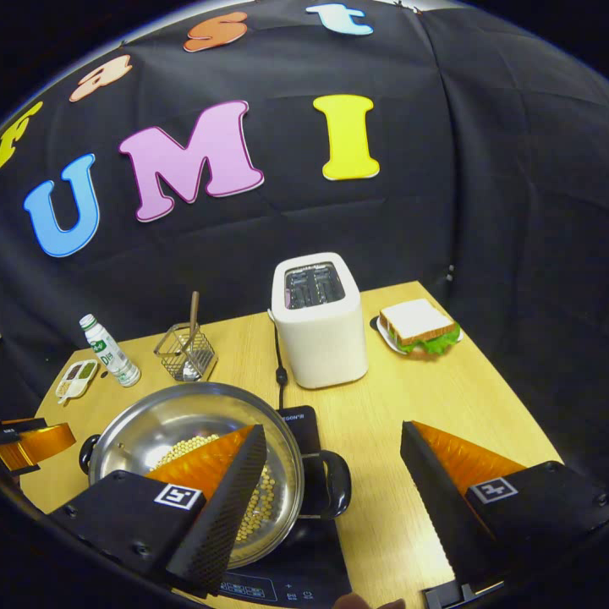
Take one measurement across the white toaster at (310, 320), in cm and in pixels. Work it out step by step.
True size ≈ 11.4 cm
Opposite edges: (277, 327), (361, 312)
Size in pixels = √((361 − 277)² + (327 − 312)²) = 85 px
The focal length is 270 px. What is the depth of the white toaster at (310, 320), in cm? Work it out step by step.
Depth = focal length × true size ÷ size in pixels = 270 × 11.4 ÷ 85 = 36.2 cm
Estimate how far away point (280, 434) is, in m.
0.234
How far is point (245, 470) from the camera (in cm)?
9.9
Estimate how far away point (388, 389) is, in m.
0.407
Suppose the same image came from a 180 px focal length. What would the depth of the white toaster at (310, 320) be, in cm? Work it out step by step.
Depth = focal length × true size ÷ size in pixels = 180 × 11.4 ÷ 85 = 24.1 cm
